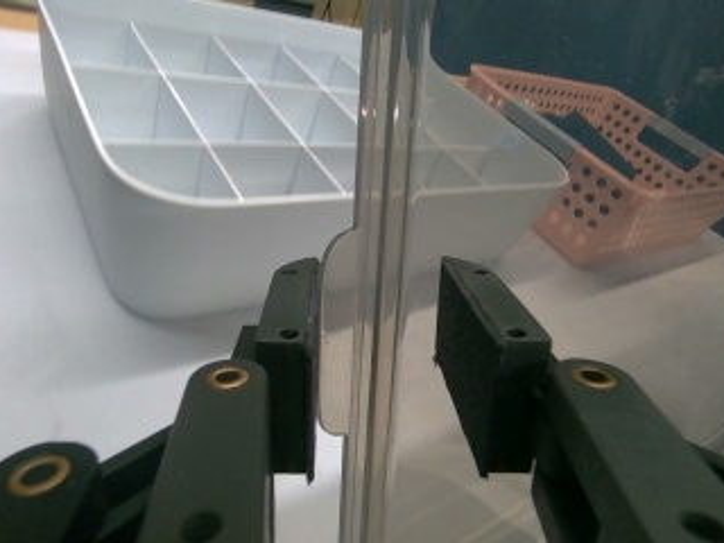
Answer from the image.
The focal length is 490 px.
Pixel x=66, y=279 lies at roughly 23 cm from the camera.
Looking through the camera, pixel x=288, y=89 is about 35 cm away.
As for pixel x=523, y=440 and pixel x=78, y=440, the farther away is pixel x=78, y=440.
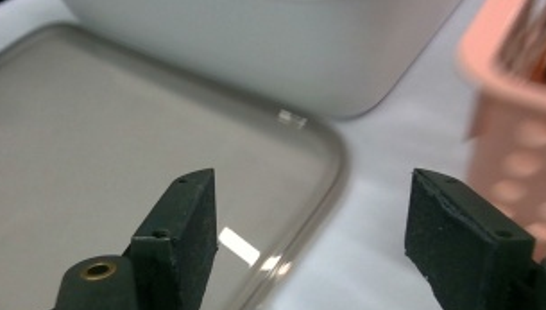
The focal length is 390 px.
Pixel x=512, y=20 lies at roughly 12 cm from the camera.
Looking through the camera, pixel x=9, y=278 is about 19 cm away.
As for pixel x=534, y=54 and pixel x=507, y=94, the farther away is pixel x=534, y=54.
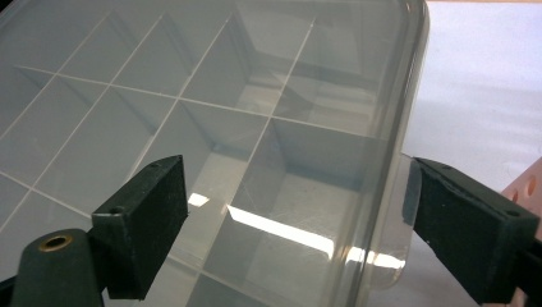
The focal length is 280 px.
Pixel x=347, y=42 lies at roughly 17 cm from the camera.
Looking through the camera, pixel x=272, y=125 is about 15 cm away.
